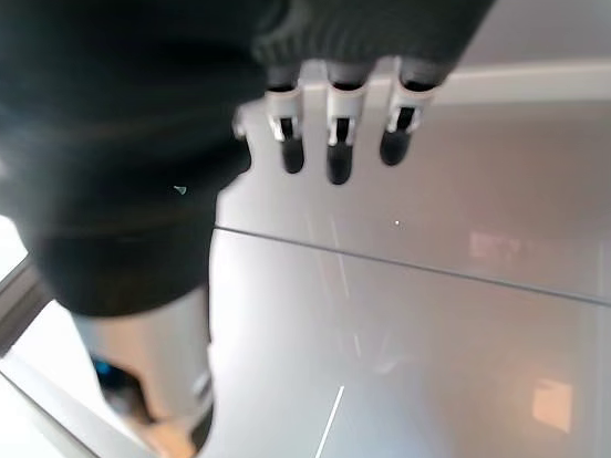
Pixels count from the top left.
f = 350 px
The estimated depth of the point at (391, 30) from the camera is 7.7 cm.
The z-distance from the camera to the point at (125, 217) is 6.0 cm.
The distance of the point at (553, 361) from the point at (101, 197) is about 38.6 cm.
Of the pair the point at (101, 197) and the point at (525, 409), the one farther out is the point at (525, 409).
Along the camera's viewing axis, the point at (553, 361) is 31.6 cm out.
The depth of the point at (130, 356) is 7.1 cm.
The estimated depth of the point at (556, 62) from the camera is 52.3 cm.
